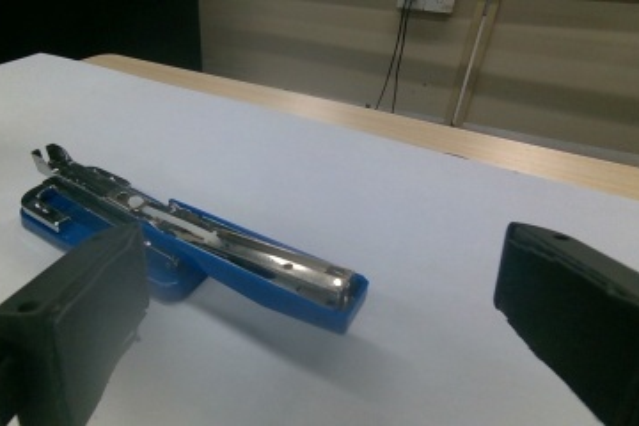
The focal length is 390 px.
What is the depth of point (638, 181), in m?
0.31
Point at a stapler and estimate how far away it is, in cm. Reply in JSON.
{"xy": [86, 199], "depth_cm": 21.7}
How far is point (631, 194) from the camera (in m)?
0.30
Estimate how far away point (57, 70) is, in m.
0.47
